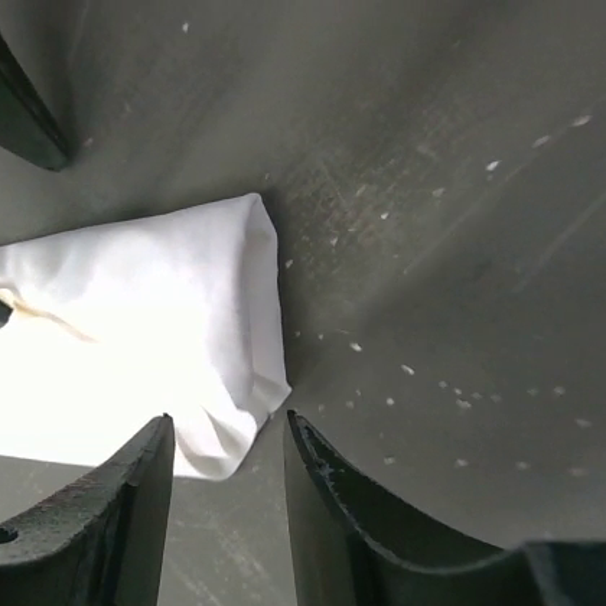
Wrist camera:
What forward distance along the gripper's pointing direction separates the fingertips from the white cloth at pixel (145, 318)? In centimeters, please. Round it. 4
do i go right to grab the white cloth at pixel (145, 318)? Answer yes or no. no
